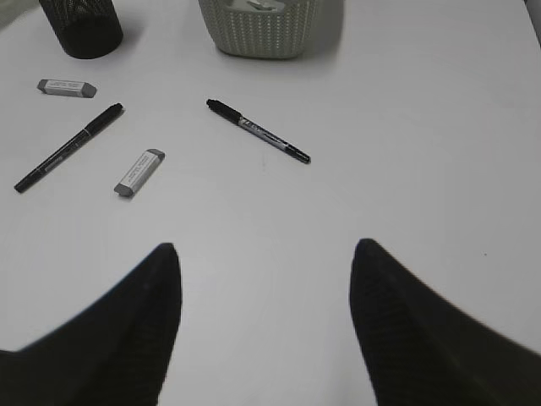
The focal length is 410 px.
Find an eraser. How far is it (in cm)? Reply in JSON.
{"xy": [150, 158], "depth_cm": 42.1}
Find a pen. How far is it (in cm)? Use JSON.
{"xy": [216, 106], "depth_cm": 46.4}
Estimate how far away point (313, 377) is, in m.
0.32
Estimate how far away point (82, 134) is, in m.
0.44
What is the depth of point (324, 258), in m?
0.37
